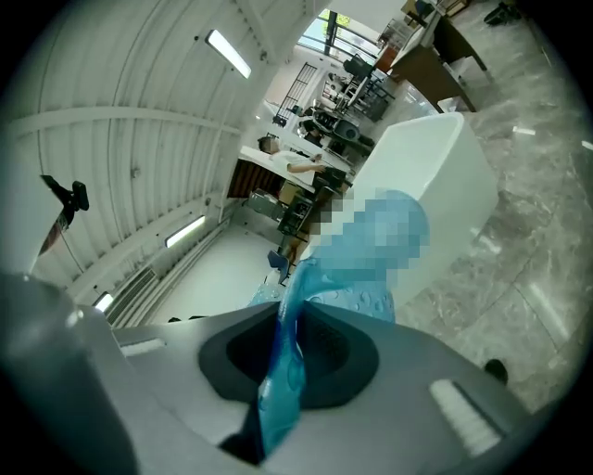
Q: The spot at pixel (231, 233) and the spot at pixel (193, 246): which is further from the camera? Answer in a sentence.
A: That would be the spot at pixel (231, 233).
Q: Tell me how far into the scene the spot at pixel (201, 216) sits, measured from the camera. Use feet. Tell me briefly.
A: 9.3 ft from the camera.
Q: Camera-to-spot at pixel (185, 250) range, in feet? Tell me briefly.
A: 10.7 ft.
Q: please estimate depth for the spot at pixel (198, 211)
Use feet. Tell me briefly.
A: Roughly 10.1 ft.
